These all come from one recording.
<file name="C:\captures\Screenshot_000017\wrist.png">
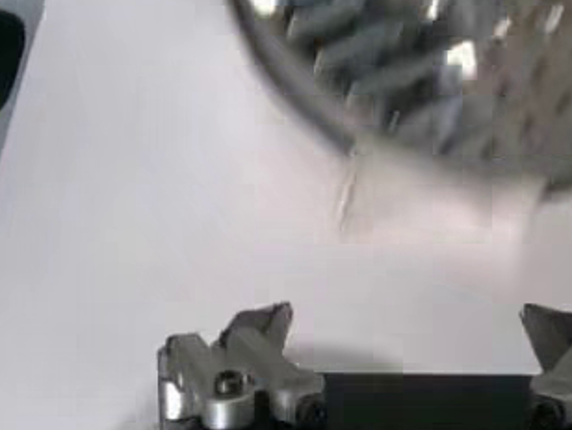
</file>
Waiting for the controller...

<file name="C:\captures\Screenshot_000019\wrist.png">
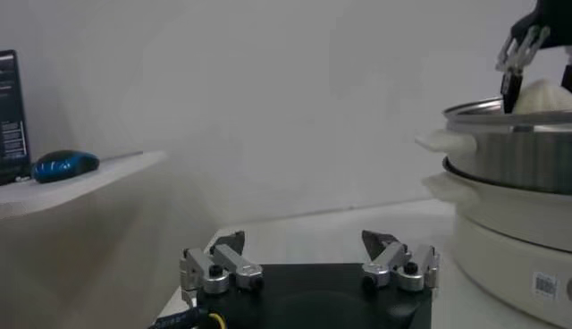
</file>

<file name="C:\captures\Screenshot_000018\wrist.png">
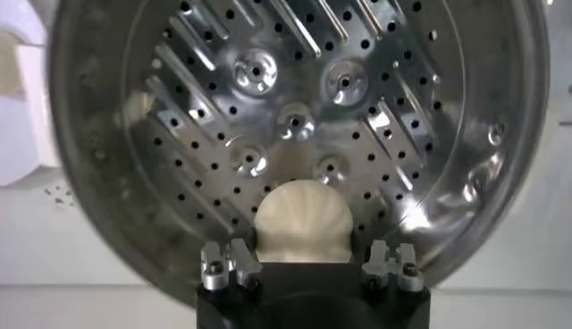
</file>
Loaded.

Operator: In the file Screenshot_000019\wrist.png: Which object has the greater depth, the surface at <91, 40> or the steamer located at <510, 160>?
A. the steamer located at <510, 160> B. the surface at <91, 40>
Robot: B.
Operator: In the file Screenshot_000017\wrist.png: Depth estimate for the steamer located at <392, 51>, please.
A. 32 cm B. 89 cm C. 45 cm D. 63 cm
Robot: A.
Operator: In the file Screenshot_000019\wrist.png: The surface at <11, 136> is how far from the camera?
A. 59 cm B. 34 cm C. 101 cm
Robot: A.
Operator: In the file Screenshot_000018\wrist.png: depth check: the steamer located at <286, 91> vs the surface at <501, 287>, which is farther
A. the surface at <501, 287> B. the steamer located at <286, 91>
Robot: A.
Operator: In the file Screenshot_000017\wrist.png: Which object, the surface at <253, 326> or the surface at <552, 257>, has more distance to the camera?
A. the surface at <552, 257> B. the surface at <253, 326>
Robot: A.
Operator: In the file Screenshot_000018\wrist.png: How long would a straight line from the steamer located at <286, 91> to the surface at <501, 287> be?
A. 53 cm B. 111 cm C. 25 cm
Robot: A.
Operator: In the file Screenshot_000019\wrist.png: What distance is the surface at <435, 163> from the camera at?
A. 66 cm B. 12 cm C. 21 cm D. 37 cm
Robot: A.
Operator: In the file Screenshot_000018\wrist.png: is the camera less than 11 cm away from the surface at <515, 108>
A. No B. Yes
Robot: A.
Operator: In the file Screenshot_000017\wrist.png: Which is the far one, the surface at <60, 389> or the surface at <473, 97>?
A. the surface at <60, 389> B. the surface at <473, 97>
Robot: A.
